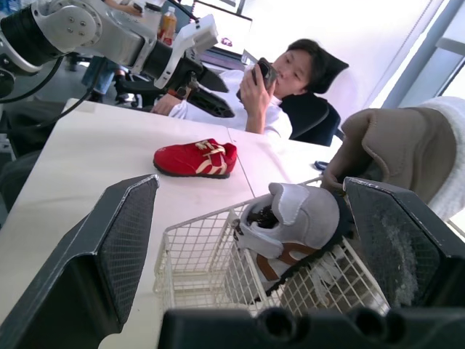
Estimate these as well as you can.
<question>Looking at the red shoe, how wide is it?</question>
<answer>Somewhere near 0.066 metres.</answer>
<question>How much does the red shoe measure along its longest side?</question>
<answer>I make the red shoe about 0.160 metres.</answer>
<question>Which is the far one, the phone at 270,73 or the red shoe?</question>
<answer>It's the phone.</answer>
